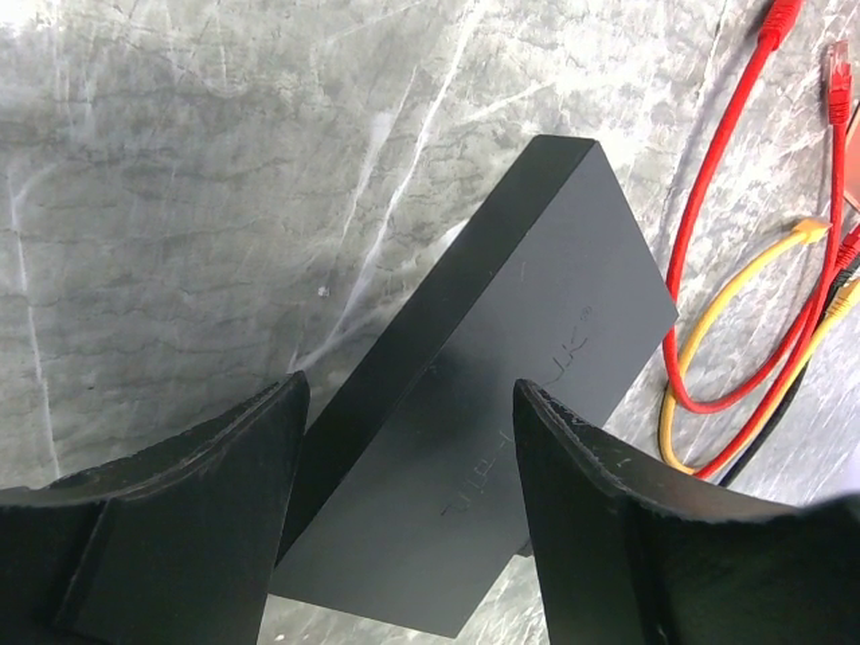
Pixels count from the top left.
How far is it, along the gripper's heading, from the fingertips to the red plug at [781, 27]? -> That'd be 0.152 metres.
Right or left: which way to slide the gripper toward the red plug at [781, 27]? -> The red plug at [781, 27]? right.
